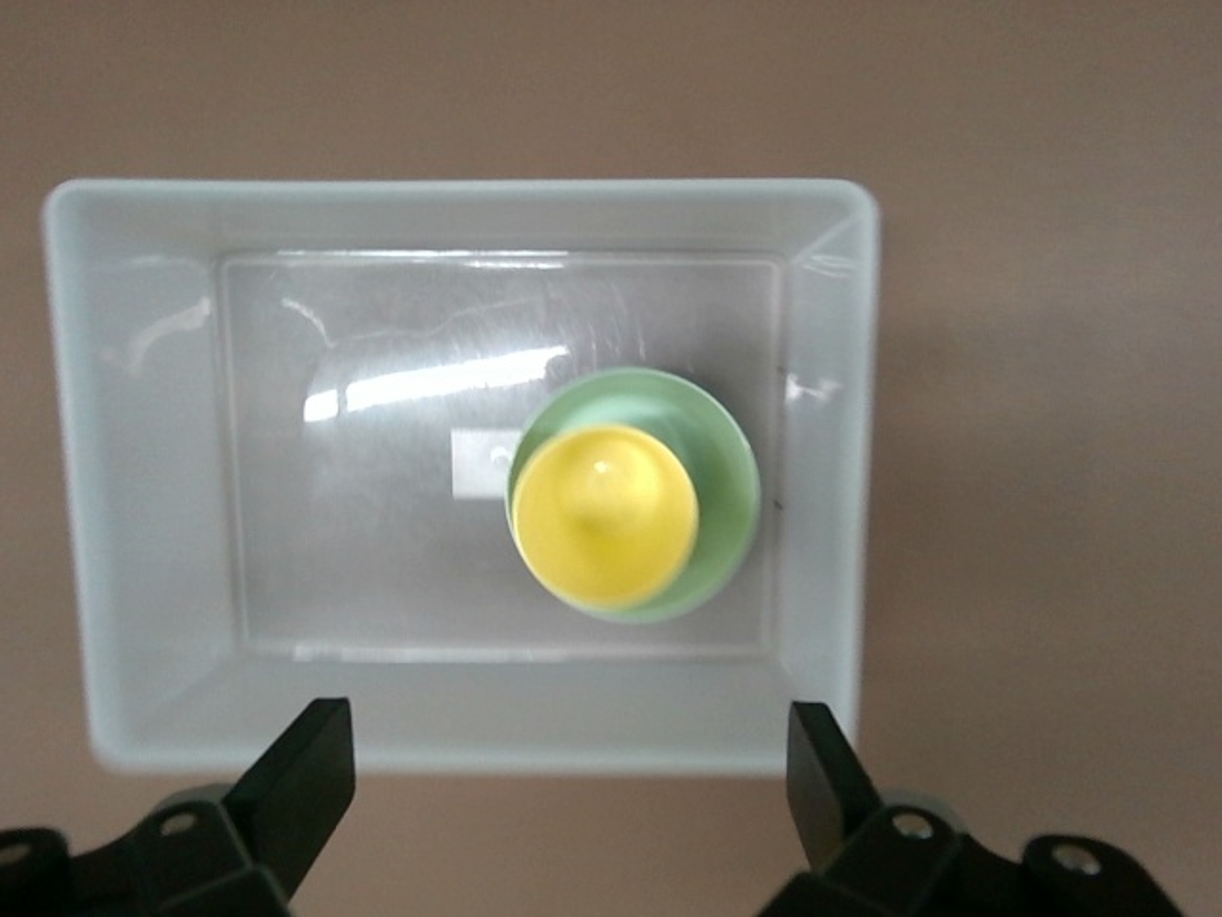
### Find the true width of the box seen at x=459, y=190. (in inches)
12.7 in

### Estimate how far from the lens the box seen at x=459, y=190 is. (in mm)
278 mm

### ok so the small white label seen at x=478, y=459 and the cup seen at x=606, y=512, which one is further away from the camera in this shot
the small white label

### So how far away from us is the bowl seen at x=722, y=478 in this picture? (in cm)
34.5 cm

